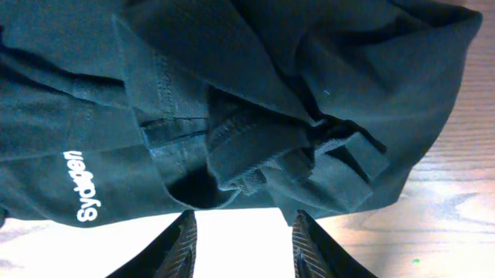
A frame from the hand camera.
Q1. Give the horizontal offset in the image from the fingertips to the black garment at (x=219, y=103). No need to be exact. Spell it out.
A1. one centimetre left

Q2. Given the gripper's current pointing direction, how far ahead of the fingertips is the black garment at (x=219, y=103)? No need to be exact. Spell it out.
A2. two centimetres

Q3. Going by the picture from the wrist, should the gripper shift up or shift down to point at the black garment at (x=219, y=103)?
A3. up

